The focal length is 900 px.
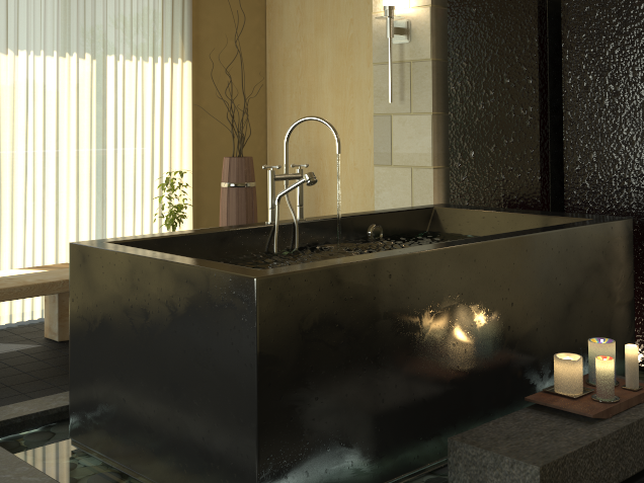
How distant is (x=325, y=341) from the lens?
105 inches

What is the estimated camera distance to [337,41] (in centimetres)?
594

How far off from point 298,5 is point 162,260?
3815 millimetres

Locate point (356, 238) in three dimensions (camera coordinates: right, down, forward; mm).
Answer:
(160, -14, 4130)

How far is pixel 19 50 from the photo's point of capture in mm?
5176

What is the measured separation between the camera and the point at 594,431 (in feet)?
9.46

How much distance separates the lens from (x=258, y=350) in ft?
8.19

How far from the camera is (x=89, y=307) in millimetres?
3151

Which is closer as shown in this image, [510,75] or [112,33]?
[510,75]

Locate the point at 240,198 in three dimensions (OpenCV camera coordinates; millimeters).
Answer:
(-496, -259, 5463)

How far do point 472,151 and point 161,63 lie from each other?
2.22 metres

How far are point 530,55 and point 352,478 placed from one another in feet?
8.49

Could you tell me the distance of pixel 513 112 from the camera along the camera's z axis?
463 centimetres

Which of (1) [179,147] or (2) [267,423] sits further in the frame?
(1) [179,147]

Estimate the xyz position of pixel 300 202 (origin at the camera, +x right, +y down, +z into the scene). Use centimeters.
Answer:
(-10, -17, 392)

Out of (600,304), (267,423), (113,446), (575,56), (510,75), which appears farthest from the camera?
(510,75)

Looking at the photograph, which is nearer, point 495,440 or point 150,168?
point 495,440

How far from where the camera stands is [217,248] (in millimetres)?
3581

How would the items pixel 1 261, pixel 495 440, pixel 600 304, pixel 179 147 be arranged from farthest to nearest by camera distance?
1. pixel 179 147
2. pixel 1 261
3. pixel 600 304
4. pixel 495 440

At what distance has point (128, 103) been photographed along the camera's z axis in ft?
18.7

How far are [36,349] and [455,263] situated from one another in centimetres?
265

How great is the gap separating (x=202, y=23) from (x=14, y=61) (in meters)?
1.40

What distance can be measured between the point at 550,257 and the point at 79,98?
3.21 m
